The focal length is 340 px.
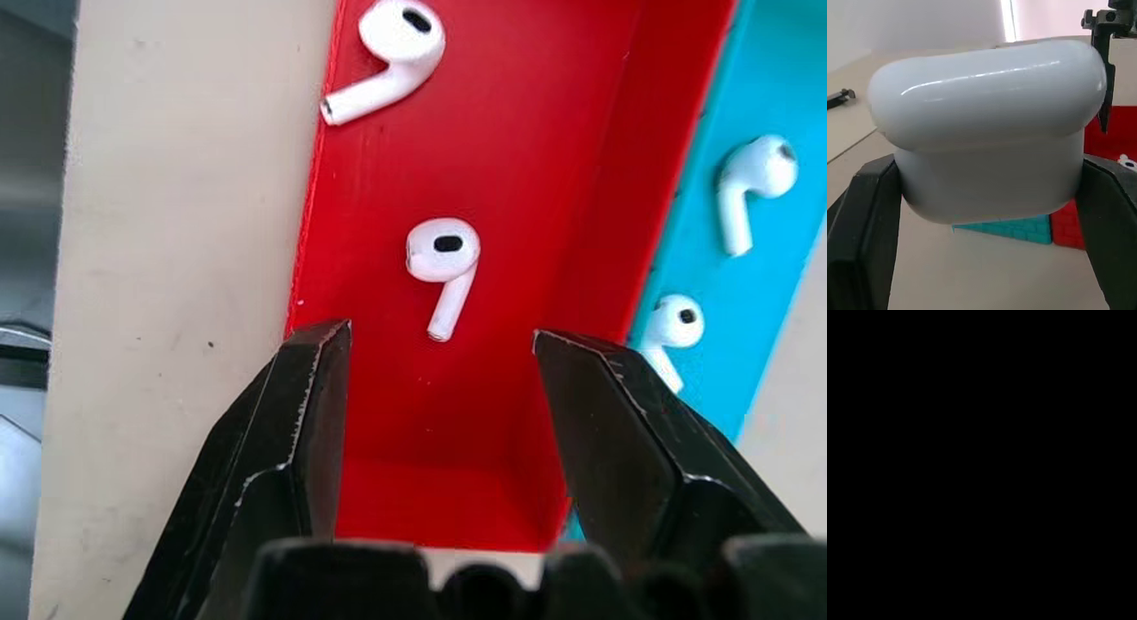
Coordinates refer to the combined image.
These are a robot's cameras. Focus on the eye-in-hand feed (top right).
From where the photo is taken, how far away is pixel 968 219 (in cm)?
9.7

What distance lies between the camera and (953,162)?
84mm

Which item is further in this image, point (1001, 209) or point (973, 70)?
point (1001, 209)

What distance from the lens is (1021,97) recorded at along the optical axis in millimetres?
69

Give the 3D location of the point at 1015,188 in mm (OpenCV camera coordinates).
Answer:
(8, 9, 89)

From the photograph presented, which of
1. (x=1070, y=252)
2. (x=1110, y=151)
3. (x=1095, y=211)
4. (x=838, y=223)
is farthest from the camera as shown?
(x=1110, y=151)

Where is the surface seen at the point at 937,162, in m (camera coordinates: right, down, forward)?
(-0.011, 0.002, 0.083)

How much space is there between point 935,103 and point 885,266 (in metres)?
0.04

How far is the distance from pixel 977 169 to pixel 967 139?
0.049 ft

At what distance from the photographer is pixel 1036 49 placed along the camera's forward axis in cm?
7.4

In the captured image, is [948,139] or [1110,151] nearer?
[948,139]

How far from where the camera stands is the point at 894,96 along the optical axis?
69mm

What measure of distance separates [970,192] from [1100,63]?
0.143 feet

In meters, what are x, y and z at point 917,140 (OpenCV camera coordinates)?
(-0.014, -0.003, 0.072)

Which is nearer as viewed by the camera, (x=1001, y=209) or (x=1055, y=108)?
(x=1055, y=108)

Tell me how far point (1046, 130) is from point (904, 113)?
3.0cm

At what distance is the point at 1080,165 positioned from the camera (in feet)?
0.30

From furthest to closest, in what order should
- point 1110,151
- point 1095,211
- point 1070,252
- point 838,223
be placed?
point 1110,151 > point 1070,252 > point 1095,211 > point 838,223

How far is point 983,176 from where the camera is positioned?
0.285 feet

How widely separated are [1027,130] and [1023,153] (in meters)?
0.01

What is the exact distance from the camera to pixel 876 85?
0.07 meters

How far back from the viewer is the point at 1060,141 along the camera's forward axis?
0.272 ft
